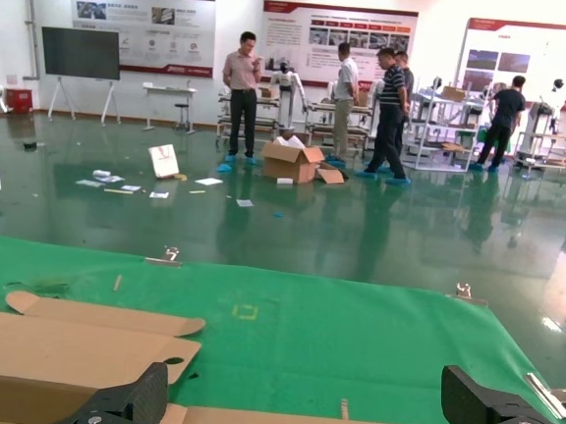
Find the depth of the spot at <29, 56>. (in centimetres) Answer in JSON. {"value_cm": 545.4}
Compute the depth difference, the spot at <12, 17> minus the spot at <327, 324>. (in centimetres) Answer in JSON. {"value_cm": 464.9}
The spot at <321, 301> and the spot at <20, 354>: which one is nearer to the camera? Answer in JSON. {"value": "spot at <20, 354>"}
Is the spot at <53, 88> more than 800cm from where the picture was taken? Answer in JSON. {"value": false}
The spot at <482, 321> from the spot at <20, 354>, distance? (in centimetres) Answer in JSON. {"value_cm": 68.5}
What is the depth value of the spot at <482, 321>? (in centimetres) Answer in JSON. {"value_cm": 66.2}
